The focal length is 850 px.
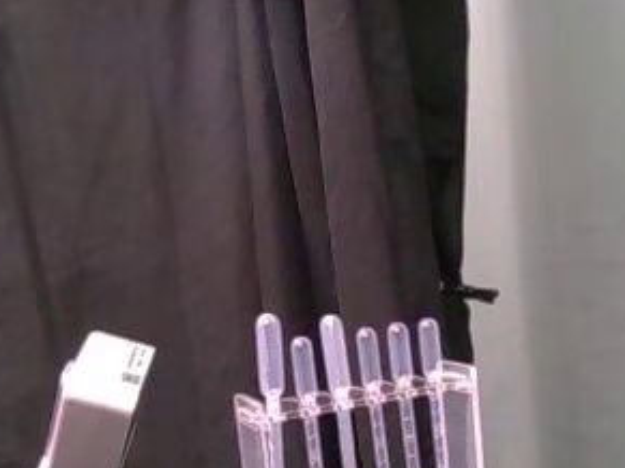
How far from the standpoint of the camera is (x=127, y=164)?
3.884 ft

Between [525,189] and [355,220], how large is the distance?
478 mm

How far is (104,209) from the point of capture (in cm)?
118.1

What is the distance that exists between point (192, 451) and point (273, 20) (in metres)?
0.593

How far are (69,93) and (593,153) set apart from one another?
0.701m

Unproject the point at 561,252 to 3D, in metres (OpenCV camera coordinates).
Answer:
(0.365, 0.027, 1.219)

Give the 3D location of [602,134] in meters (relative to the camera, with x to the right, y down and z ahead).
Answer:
(0.379, -0.130, 1.095)

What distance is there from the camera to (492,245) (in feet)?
4.637

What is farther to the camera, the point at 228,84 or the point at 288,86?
the point at 228,84

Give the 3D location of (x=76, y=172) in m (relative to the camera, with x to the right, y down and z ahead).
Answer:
(-0.314, -0.079, 1.179)

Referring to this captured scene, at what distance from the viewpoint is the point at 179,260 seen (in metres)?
1.181

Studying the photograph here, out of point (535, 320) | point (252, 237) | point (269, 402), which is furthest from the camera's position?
point (535, 320)

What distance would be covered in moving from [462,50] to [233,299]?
46.5cm

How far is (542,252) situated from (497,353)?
25.6 centimetres

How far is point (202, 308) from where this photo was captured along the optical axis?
3.817 ft

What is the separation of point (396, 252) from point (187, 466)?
0.491 metres

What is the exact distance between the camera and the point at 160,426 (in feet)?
3.881

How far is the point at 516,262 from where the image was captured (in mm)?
1347

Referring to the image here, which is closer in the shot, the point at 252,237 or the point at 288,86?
the point at 288,86

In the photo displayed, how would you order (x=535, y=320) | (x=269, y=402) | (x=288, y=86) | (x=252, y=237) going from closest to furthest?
(x=269, y=402), (x=288, y=86), (x=252, y=237), (x=535, y=320)

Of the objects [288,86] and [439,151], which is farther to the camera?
[439,151]

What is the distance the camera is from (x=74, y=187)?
1.179 meters

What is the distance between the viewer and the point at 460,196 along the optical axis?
1201 mm
